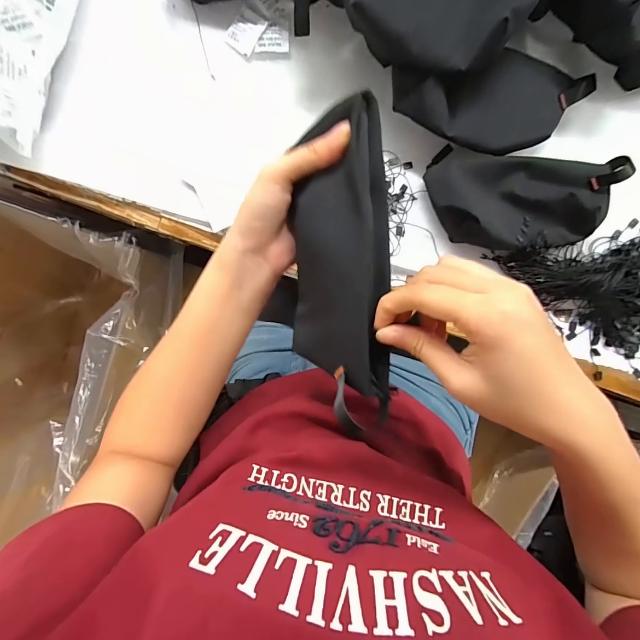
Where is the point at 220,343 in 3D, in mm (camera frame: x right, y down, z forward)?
(-82, 20, 291)

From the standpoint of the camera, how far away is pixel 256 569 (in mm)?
182

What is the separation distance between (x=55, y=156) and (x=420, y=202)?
42.8 centimetres

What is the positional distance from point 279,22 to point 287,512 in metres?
0.496

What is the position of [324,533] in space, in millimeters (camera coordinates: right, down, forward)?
(3, 129, 206)

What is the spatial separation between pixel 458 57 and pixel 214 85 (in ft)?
0.879

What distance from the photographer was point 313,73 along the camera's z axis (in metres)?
0.415

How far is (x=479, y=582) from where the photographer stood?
197 mm

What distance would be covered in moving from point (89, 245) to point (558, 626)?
733 millimetres

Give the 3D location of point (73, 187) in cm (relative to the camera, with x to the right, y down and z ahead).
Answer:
(-29.8, -16.0, 43.6)

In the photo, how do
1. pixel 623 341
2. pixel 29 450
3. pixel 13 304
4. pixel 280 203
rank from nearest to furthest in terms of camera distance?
pixel 280 203, pixel 623 341, pixel 29 450, pixel 13 304

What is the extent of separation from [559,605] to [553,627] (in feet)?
0.075

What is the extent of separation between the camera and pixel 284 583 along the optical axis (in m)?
0.180

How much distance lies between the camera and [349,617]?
0.176 metres

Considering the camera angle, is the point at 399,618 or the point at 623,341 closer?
the point at 399,618

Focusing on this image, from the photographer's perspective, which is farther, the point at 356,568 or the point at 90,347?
the point at 90,347

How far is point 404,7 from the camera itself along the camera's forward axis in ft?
1.029

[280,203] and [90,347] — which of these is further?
[90,347]

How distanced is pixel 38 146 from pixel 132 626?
488 mm

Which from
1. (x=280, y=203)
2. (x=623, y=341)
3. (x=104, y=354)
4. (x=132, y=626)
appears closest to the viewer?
(x=132, y=626)

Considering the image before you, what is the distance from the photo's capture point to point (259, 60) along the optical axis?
0.413 m

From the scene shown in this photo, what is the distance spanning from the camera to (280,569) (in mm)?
186

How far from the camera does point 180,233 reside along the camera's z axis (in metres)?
0.430
